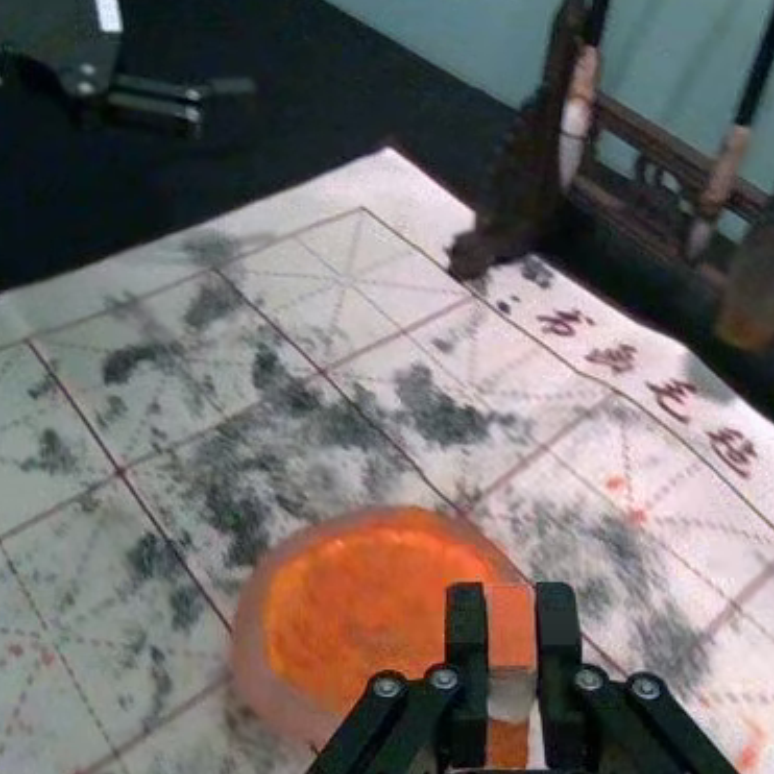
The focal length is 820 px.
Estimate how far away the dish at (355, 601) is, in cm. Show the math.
Real size ≈ 10.8 cm
Edge pixels: (232, 666), (513, 563)
Size in pixels = √((513 − 232)² + (666 − 563)²) = 299 px
Depth = focal length × real size ÷ size in pixels = 820 × 10.8 ÷ 299 = 29.6 cm
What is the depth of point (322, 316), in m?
0.41
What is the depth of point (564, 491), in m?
0.35
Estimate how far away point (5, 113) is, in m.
0.53
